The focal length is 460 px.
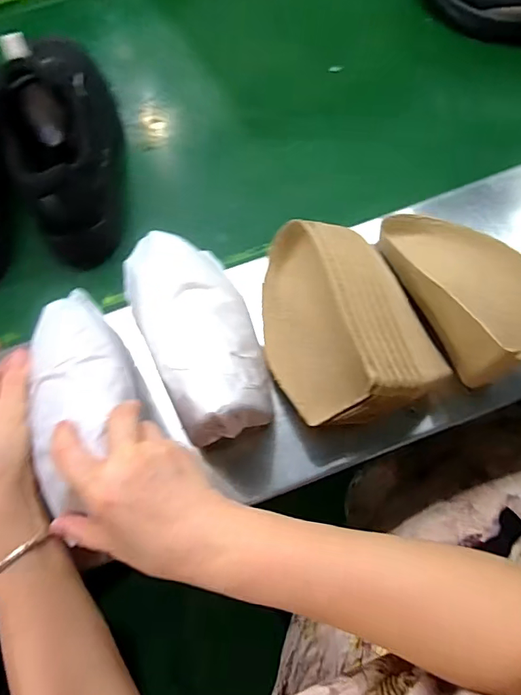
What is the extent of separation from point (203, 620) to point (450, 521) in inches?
24.04

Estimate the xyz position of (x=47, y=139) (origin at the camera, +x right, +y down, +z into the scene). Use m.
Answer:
(-0.225, -0.221, 0.492)

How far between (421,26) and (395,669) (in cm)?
96.7

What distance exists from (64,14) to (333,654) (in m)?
0.88

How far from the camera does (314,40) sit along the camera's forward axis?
85.8 centimetres

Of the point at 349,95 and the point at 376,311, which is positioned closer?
the point at 376,311

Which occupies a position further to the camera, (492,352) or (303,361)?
(303,361)

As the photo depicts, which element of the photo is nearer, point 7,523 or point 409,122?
point 7,523

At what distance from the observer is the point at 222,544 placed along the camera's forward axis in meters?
0.29

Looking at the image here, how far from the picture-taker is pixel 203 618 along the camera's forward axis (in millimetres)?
916

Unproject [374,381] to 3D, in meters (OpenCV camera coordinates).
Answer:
(0.086, 0.025, 0.351)

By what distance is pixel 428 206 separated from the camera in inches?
20.84

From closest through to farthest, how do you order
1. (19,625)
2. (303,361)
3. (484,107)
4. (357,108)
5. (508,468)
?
(19,625)
(303,361)
(508,468)
(484,107)
(357,108)

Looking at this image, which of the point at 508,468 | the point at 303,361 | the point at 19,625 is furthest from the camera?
the point at 508,468

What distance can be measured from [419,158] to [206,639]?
3.273 ft

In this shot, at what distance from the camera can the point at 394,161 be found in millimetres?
861

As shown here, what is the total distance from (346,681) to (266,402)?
0.20 metres

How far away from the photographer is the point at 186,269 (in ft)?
1.36

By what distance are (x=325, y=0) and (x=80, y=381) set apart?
0.82 metres

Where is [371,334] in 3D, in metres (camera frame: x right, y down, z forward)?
(0.088, -0.010, 0.368)

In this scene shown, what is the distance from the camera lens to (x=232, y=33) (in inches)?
31.86

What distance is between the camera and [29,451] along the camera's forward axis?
0.37 m

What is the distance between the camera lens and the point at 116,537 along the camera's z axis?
0.951 feet
